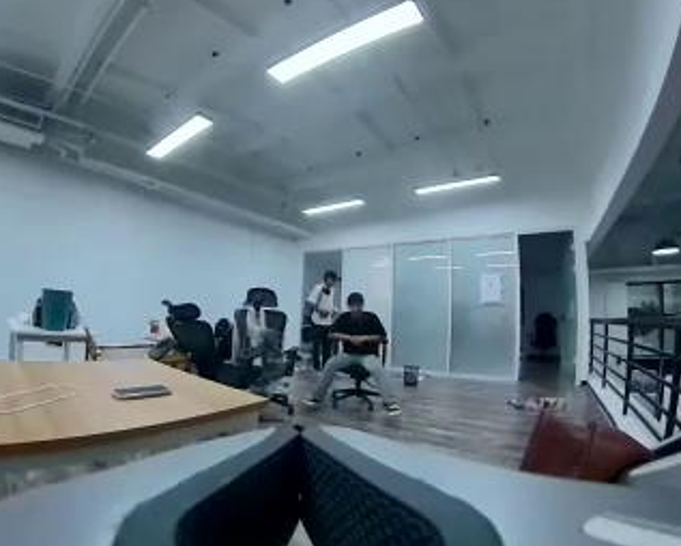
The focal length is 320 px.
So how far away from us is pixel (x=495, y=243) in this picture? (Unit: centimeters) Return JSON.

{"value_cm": 507.7}

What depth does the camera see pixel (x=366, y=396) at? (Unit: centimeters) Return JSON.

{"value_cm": 340.2}

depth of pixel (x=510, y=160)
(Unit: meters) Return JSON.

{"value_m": 5.043}

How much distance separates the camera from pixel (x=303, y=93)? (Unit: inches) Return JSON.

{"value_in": 143.3}

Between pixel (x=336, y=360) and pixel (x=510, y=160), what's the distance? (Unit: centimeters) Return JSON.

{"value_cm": 433.5}

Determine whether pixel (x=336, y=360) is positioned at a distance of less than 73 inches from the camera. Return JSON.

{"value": false}

